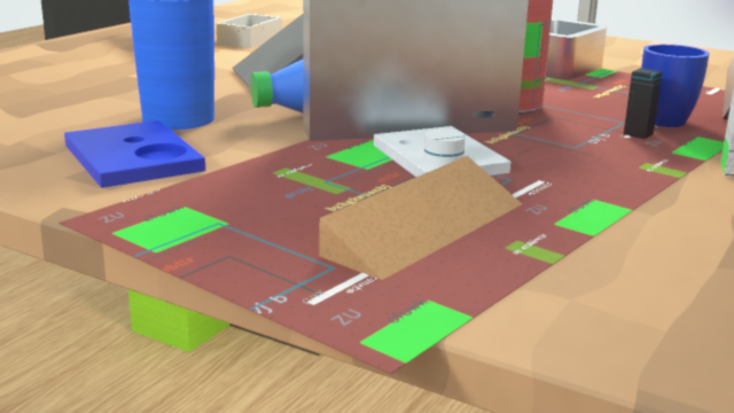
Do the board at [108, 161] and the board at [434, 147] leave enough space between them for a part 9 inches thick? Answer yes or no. no
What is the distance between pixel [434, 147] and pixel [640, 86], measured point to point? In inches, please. 8
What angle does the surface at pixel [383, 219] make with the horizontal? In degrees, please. 27
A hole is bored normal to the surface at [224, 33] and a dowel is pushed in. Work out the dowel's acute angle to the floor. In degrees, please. 0
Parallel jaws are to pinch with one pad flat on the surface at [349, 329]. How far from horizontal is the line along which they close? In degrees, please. 90
